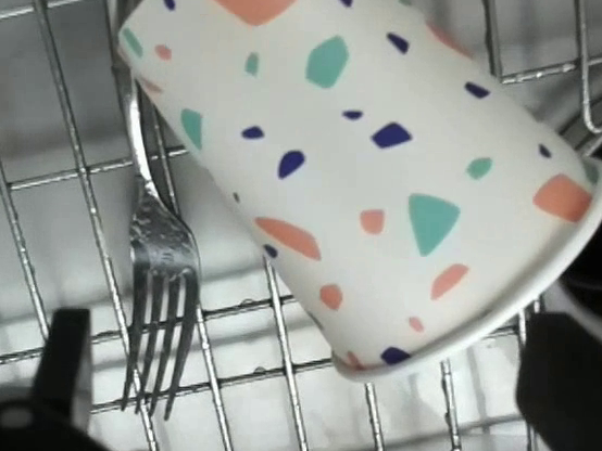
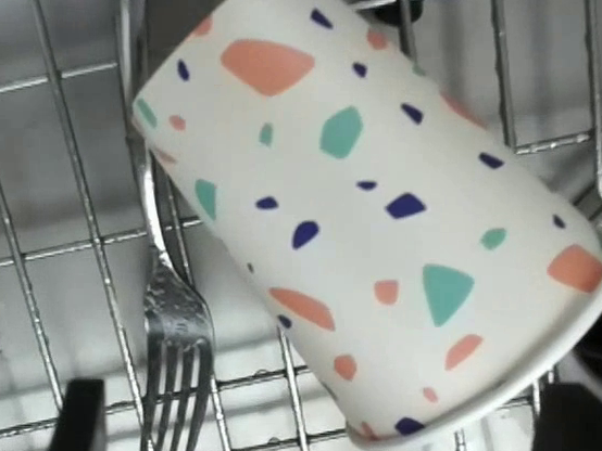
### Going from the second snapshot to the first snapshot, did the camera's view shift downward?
Yes.

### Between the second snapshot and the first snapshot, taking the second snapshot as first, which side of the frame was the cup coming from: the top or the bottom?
The bottom.

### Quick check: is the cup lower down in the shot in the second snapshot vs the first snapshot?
Yes.

